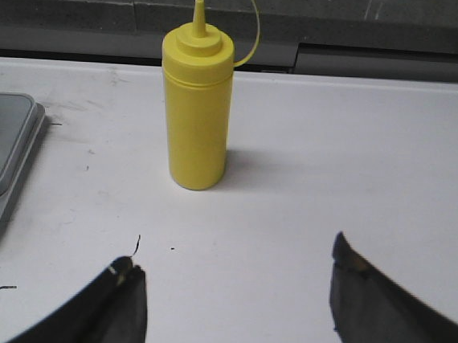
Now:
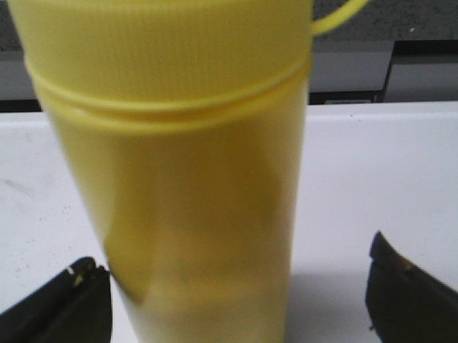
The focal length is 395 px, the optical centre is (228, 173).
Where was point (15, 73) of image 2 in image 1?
[85, 38]
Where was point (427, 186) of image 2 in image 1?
[300, 119]
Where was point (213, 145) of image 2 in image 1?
[206, 92]
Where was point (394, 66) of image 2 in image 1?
[299, 54]
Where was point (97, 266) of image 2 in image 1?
on the gripper
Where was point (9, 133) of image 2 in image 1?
[81, 74]
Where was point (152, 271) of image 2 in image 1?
[185, 127]
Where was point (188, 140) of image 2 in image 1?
[201, 90]
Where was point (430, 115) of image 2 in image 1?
[314, 83]
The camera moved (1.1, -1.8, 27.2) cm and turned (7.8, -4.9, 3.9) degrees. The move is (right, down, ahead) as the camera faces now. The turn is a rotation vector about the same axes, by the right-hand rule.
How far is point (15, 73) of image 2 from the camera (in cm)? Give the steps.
Match in image 1: (85, 38)
Lens distortion: small
With the camera's turn undone = (85, 38) rotated by (-7.8, 4.9, -3.9) degrees = (120, 107)
Disparity in x = 120 - 15 = 105 px
Pixels from centre = 120 - 228 = -108 px
Depth = (focal length * move right - pixels from centre * move ahead) / disparity = (395 * 1.1 - (-108) * 27.2) / 105 = (434.5 - (-2937.6)) / 105 = 3372.1 / 105 = 32.1 cm
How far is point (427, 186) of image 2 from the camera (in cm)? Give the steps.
Match in image 1: (300, 119)
Lens distortion: small
With the camera's turn undone = (300, 119) rotated by (-7.8, 4.9, -3.9) degrees = (333, 167)
Disparity in x = 333 - 427 = -94 px
Pixels from centre = 333 - 228 = 105 px
Depth = (focal length * move right - pixels from centre * move ahead) / disparity = (395 * 1.1 - 105 * 27.2) / (-94) = (434.5 - 2856) / (-94) = -2421.5 / (-94) = 25.8 cm
